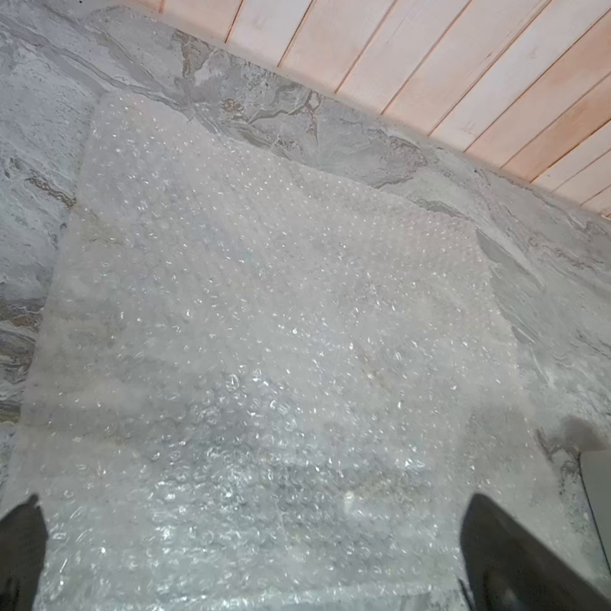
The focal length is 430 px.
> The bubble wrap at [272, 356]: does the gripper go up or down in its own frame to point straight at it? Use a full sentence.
In the tool frame, pointing straight at the bubble wrap at [272, 356] requires the gripper to move down.
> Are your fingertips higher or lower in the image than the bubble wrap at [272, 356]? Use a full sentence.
The fingertips are lower in the image.
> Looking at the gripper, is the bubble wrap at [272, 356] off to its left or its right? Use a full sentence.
To line up with the bubble wrap at [272, 356], the gripper must shift right.
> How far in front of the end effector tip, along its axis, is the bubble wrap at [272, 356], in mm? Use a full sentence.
Measured along the approach axis, the fingertips are short of the bubble wrap at [272, 356] by 166 mm.
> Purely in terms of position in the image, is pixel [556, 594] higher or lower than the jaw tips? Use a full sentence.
In the image, pixel [556, 594] appears lower than the jaw tips.
